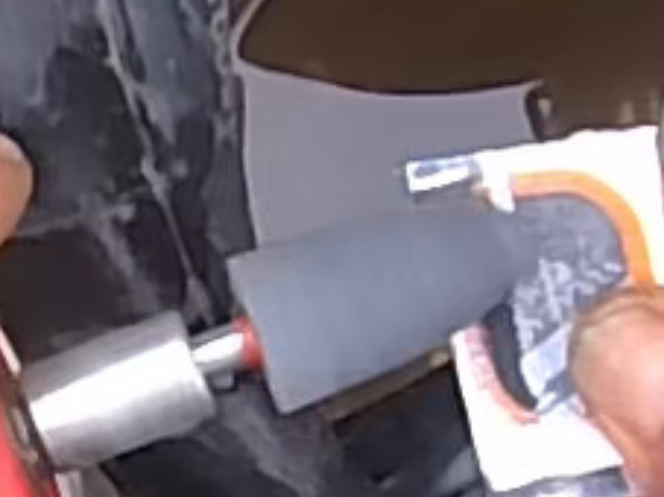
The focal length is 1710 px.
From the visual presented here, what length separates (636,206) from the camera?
0.21 meters

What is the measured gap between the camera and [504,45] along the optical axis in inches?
20.36

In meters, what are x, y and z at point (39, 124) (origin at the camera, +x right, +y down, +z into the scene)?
(-0.044, -0.019, 0.253)

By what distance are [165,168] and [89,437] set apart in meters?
0.08

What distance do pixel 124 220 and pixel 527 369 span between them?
7.5 centimetres

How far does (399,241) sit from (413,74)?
1.028ft

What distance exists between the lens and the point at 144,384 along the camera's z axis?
0.20 m

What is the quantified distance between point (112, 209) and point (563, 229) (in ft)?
0.26

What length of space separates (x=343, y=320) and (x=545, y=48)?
329 millimetres

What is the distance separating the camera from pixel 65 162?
0.26 meters

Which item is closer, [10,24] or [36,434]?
[36,434]

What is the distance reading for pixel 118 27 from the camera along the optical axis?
0.26 meters

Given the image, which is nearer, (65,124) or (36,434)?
(36,434)

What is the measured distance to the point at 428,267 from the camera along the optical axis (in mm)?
201

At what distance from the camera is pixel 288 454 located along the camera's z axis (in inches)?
11.38

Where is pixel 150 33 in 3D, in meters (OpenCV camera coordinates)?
(-0.028, -0.034, 0.267)

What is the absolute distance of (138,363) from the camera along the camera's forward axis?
20.1cm

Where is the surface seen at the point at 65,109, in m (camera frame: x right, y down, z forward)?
(-0.040, -0.021, 0.255)

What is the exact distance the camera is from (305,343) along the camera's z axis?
199mm
